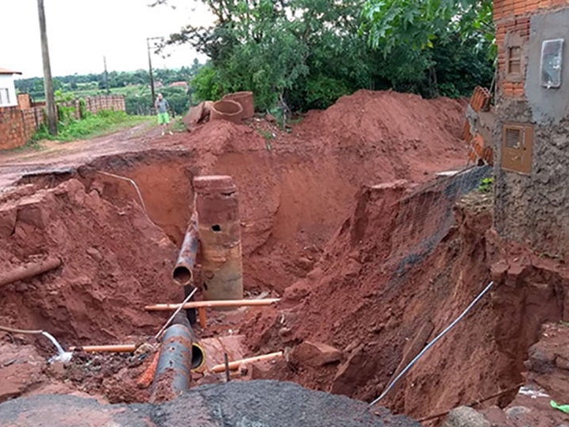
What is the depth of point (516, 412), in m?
3.842
